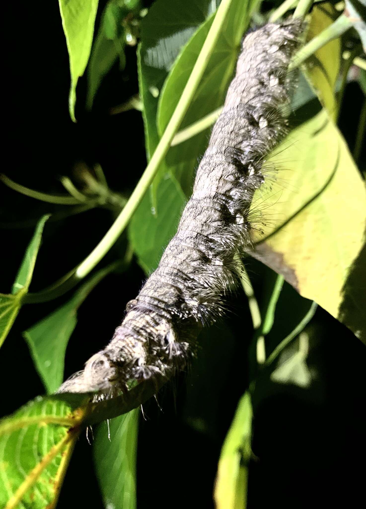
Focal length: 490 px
Query: How much jaw opening does the caterpillar body segment at (205, 223) require in inches? Return JSON.
Result: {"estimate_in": 0.4}
